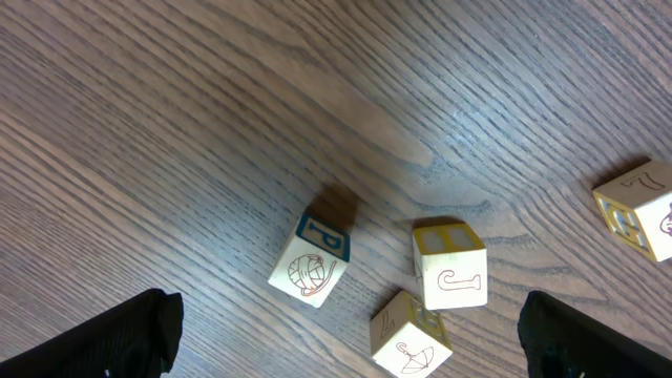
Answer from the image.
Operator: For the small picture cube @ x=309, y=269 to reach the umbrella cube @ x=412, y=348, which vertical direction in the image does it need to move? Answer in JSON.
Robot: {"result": "down"}
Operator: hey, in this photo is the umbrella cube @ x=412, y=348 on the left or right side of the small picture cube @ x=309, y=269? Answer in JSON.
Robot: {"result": "right"}
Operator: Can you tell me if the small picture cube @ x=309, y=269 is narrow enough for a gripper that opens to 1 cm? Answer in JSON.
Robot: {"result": false}
